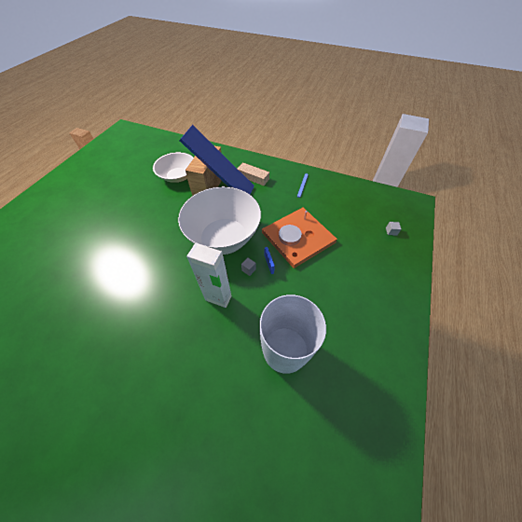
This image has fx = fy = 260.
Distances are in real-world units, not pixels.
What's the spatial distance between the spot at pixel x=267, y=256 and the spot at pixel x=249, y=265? ~4.6 cm.
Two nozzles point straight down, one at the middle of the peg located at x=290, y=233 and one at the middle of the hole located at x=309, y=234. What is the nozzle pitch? ~5.0 cm.
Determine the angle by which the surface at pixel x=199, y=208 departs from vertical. ~25°.
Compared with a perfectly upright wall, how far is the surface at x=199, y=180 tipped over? ~0°.
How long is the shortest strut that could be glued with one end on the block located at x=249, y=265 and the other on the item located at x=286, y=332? ~13.4 cm.
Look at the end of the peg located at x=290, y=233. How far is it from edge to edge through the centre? ~5.3 cm.
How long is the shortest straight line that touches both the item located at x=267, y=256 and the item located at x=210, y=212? ~3.8 cm.
